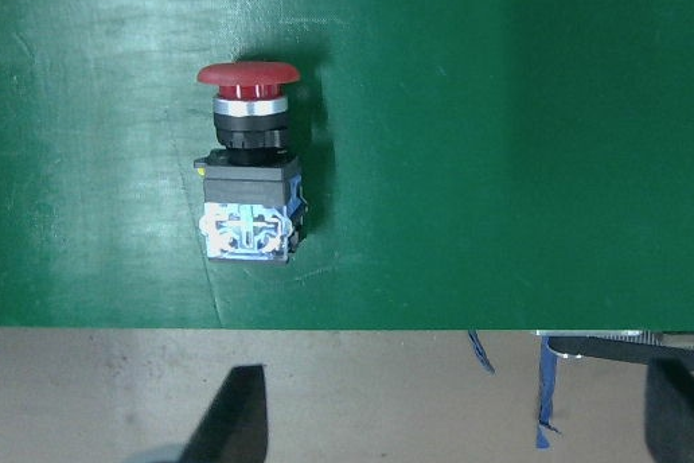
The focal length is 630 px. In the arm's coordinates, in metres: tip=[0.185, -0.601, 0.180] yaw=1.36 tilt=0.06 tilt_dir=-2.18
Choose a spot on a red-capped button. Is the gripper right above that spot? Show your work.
Red-capped button: pixel (244, 80)
Going straight down, the gripper lands at: (448, 259)
Offset right in the picture ≈ -0.081 m
Offset up in the picture ≈ 0.080 m
Picture right, in the arm's axes = (cos(yaw), sin(yaw)) = (cos(1.36), sin(1.36)) = (0.209, 0.978)
Picture up, in the arm's axes = (-sin(yaw), cos(yaw)) = (-0.978, 0.209)
Move = offset right × picture right + offset up × picture up = -0.081 × (0.209, 0.978) + 0.080 × (-0.978, 0.209) = (-0.095, -0.062) m
Goal = tip + move = (0.185, -0.601) + (-0.095, -0.062) = (0.090, -0.663) m
Length of the move = √((-0.095)² + (-0.062)²) = 0.113 m
Lined up (within 0.02 m)? 0.113 ≥ 0.02, so no
